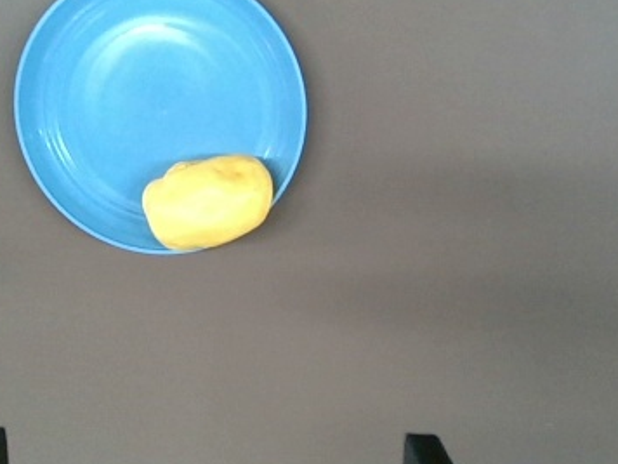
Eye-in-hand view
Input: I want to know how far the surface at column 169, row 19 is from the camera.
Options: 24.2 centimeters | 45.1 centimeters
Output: 45.1 centimeters
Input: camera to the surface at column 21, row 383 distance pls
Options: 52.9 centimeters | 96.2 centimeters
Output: 52.9 centimeters
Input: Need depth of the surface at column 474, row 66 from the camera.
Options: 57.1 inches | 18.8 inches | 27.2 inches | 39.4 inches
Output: 18.8 inches
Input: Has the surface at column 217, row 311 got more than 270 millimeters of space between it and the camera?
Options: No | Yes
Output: Yes
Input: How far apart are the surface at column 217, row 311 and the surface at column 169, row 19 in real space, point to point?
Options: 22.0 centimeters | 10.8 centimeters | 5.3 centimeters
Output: 22.0 centimeters
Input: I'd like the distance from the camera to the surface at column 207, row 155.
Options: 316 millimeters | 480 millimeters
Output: 480 millimeters
